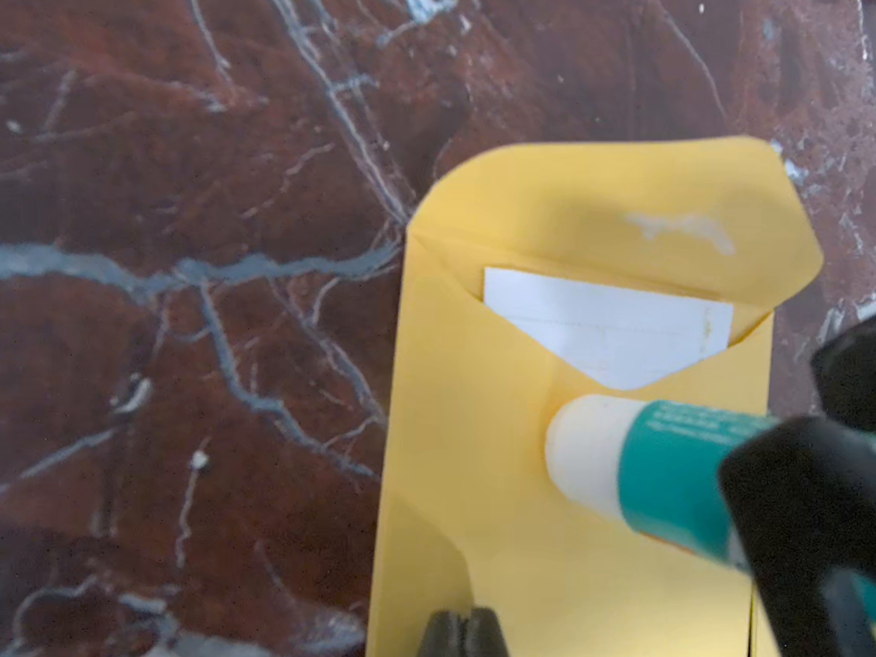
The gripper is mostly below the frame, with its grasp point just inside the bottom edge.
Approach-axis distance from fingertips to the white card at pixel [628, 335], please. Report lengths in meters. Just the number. 0.043
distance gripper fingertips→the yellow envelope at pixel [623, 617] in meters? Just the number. 0.043
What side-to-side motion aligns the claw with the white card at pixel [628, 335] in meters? right 0.037
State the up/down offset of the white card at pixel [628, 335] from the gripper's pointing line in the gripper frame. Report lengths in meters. up 0.036
